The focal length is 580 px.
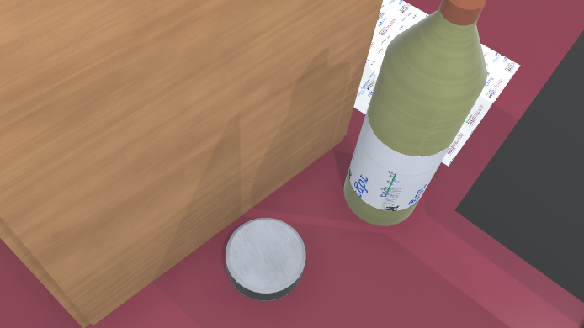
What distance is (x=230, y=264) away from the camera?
599 millimetres

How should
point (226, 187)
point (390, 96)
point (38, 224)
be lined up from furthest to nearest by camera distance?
point (226, 187) → point (390, 96) → point (38, 224)

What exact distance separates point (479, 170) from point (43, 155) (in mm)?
531

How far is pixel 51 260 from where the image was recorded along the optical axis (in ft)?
1.466

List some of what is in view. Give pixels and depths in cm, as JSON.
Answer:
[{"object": "can", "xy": [265, 259], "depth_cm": 60.4}, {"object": "bottle", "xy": [417, 108], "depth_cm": 48.0}]

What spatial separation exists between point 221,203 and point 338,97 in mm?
167

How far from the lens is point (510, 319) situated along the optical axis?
627 mm

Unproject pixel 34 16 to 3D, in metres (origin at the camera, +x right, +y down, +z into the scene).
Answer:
(-0.125, -0.071, 0.280)

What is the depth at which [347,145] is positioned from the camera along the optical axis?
2.380ft

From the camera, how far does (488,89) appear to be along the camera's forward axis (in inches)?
31.01

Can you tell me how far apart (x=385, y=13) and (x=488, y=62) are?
6.38 inches

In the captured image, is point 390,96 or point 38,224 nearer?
point 38,224

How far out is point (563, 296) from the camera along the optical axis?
0.644 metres

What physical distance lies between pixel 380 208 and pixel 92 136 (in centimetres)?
35.1

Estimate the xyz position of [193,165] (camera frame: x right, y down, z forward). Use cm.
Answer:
(-8.5, 0.1, 49.9)

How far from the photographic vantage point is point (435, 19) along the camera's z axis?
17.63 inches

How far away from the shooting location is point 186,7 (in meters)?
0.352

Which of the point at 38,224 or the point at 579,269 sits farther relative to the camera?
the point at 579,269
